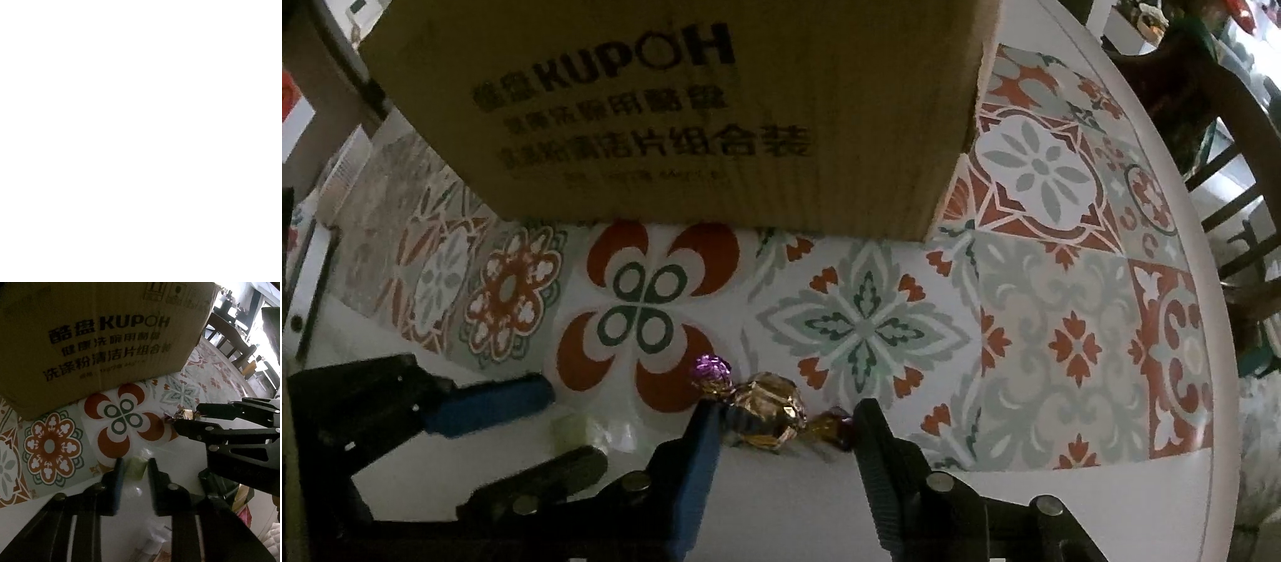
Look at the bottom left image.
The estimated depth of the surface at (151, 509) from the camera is 109 mm.
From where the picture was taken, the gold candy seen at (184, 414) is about 141 mm away.
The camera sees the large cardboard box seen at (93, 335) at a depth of 81 mm.
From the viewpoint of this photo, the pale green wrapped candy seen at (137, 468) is 120 mm away.
